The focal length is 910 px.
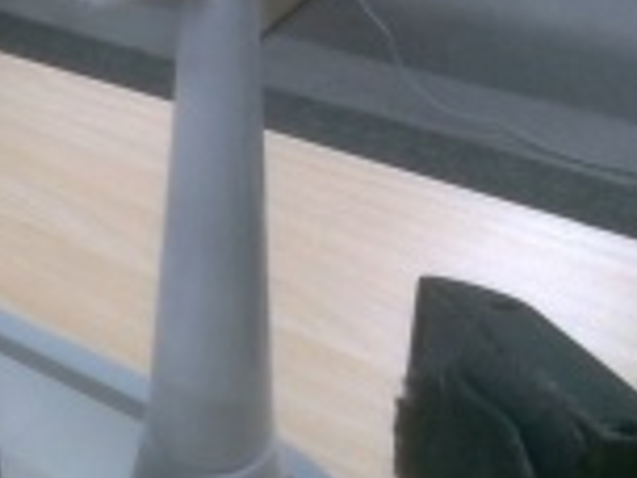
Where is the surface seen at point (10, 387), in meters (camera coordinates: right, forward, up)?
(-0.064, 0.182, -0.031)

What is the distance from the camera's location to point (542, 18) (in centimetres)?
206.2

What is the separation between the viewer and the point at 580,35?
201.4 centimetres

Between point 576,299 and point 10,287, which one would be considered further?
point 576,299

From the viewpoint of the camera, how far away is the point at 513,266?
0.383m

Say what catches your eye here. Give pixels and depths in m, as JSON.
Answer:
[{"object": "white toothbrush", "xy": [203, 299], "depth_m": 0.101}]

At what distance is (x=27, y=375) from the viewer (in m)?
0.177

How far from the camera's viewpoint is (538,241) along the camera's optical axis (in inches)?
15.62

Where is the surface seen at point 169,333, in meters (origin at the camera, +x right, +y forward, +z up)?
(-0.017, 0.104, -0.011)

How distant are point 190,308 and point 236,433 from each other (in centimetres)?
1.7

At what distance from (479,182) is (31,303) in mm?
1299

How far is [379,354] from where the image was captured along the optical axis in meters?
0.336

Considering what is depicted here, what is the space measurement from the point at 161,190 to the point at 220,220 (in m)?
0.312

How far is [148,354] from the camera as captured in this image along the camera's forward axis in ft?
1.073

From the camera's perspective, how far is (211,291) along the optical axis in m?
0.101

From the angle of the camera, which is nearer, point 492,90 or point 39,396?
point 39,396

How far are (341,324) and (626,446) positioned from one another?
0.898 ft

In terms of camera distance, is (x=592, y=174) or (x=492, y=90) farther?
(x=492, y=90)
